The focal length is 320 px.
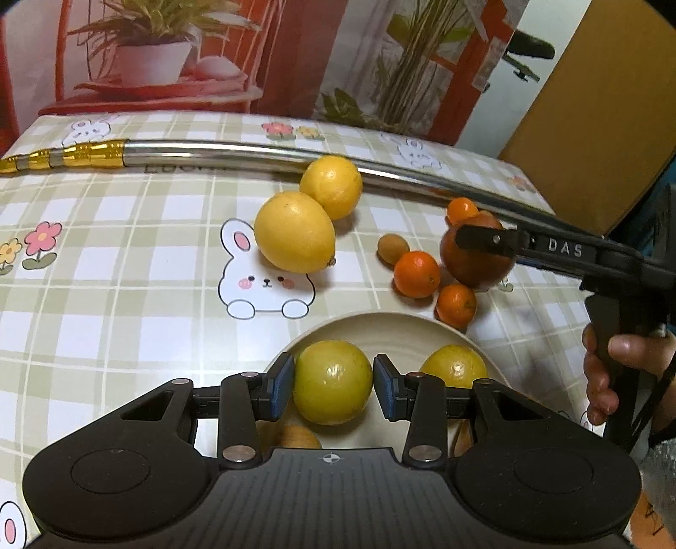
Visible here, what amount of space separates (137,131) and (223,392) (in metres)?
0.367

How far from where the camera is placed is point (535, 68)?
2.223 feet

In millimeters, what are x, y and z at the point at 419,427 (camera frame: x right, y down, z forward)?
(22, 35, 71)

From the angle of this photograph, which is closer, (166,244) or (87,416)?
(87,416)

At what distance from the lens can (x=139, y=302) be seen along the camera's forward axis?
0.623 feet

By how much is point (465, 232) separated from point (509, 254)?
0.042m

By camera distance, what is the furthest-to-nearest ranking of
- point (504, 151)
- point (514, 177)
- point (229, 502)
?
point (504, 151)
point (514, 177)
point (229, 502)

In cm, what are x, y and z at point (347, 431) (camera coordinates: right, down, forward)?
(0.9, 8.9, 17.8)

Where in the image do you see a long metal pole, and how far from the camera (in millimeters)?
[237, 152], 277 millimeters

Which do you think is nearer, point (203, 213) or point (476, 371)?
point (476, 371)

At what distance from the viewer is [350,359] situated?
146 millimetres

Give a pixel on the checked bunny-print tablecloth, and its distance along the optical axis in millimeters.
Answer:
[106,270], 193 millimeters

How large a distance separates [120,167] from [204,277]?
0.558 feet

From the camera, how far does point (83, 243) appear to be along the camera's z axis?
198mm

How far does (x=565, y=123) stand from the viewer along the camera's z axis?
1.485 ft

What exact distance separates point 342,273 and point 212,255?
0.104 m

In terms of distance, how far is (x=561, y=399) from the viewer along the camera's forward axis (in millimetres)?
243

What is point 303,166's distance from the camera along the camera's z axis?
0.298m

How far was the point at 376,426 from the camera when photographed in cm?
18.6
